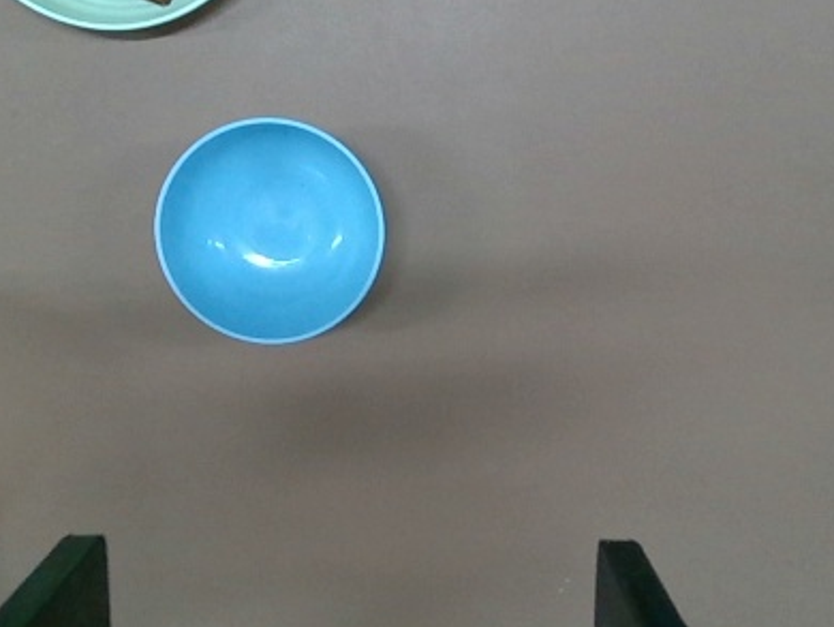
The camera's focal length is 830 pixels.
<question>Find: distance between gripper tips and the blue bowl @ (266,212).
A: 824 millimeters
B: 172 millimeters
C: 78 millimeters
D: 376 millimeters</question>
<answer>D</answer>
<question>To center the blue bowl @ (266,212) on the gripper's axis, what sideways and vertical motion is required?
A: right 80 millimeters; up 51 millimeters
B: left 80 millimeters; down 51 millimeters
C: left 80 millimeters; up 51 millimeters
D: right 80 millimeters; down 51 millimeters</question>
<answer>C</answer>
